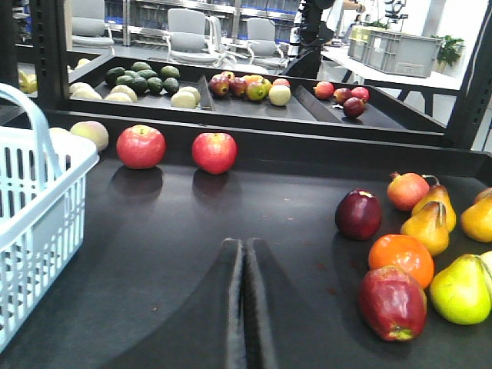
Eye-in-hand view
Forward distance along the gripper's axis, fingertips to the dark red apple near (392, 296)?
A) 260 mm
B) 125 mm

A) 260 mm

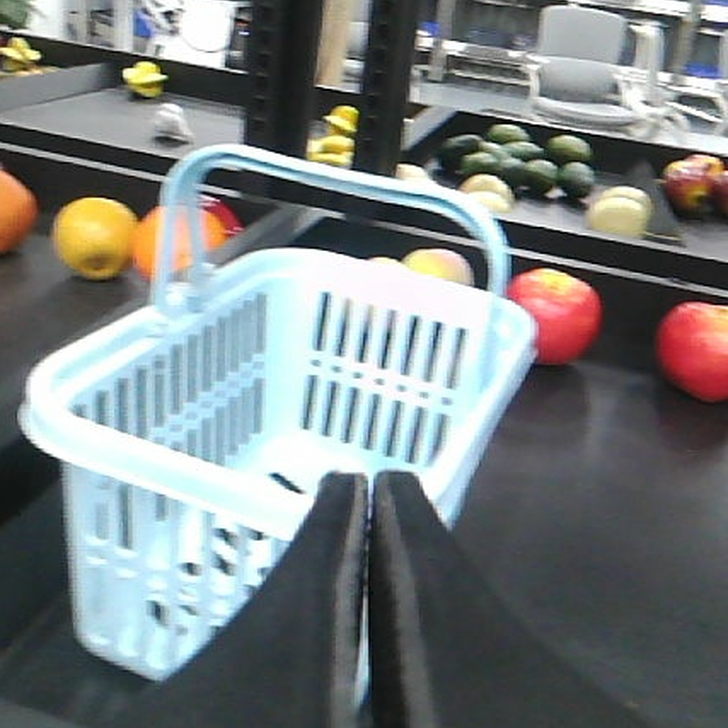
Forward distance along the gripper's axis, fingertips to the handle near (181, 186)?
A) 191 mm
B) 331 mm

B) 331 mm

